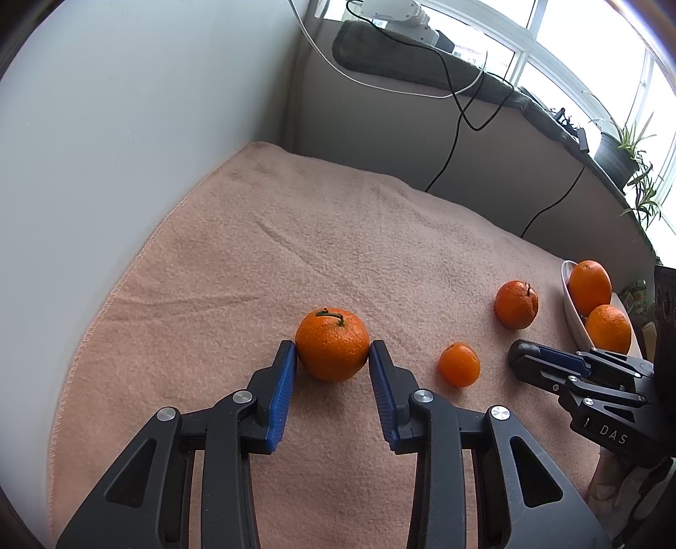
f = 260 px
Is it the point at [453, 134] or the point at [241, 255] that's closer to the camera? the point at [241, 255]
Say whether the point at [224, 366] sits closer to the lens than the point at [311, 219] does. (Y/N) Y
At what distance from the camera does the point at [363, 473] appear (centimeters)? 9.6 cm
